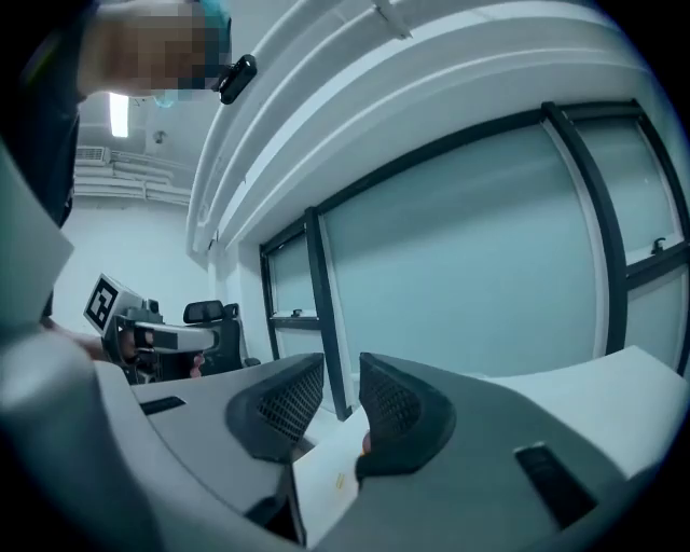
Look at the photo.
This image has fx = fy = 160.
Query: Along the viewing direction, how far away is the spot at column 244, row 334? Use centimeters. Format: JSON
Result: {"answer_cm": 158.5}
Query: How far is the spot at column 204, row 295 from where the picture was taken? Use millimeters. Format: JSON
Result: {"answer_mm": 1982}
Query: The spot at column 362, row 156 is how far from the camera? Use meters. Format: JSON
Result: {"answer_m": 0.794}
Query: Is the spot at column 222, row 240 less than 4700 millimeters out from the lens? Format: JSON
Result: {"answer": true}
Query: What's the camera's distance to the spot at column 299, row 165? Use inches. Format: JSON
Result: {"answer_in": 38.0}
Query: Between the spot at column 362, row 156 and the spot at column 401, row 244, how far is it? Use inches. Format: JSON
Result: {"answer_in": 21.5}
